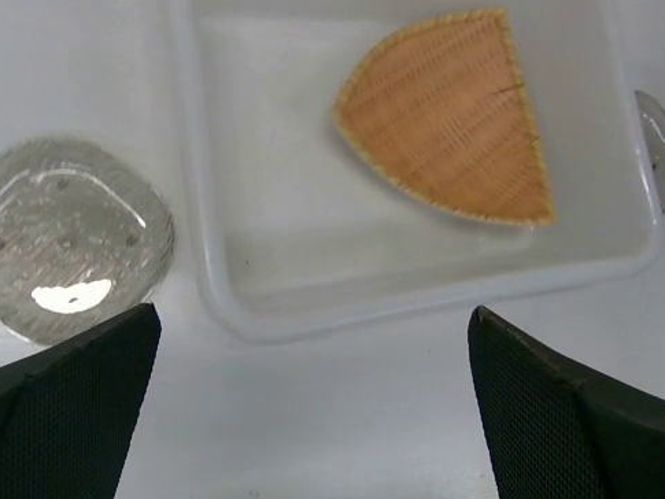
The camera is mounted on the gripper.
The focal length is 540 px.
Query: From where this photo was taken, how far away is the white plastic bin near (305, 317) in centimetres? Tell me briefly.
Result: Depth: 33 centimeters.
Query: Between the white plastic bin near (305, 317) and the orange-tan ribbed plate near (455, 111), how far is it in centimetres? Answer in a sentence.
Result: It comes to 30 centimeters.
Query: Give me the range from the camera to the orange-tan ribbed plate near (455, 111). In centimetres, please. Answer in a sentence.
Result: The orange-tan ribbed plate near (455, 111) sits about 53 centimeters away.
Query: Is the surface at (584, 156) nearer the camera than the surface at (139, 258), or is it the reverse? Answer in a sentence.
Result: The closer one is the surface at (139, 258).
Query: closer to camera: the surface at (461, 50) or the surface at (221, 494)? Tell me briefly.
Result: Going with the surface at (221, 494).
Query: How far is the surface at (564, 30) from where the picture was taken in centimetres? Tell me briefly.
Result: Close to 51 centimeters.
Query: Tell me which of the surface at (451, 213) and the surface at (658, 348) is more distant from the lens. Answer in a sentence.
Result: The surface at (658, 348) is the farther one.
